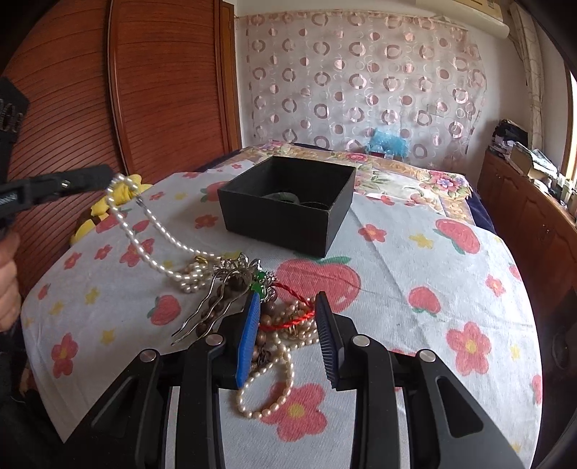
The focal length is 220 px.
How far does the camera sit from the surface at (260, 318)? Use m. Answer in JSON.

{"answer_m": 0.165}

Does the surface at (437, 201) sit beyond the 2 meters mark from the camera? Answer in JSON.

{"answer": false}

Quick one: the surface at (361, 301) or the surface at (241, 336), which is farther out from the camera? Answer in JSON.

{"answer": "surface at (361, 301)"}

